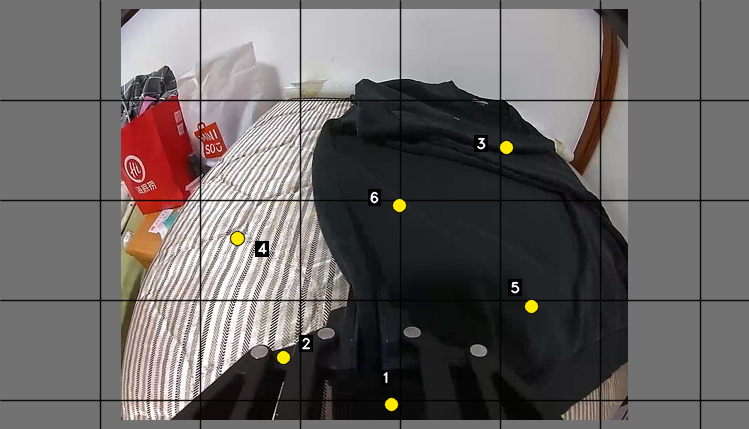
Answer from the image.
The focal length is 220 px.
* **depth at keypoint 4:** 14.2cm
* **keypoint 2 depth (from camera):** 6.0cm
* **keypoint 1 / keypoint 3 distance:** 34.3cm
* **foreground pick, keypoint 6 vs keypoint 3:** keypoint 6
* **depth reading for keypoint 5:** 12.1cm
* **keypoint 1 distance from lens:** 7.6cm
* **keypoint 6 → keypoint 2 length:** 13.9cm
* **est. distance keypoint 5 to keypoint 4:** 23.5cm
